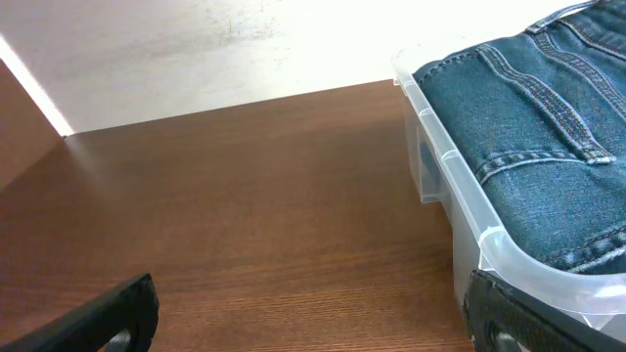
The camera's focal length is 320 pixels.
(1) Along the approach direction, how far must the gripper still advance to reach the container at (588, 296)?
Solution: 0.7 cm
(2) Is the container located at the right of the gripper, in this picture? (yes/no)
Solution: Yes
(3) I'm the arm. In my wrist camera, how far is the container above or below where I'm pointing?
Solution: Down 1.1 cm
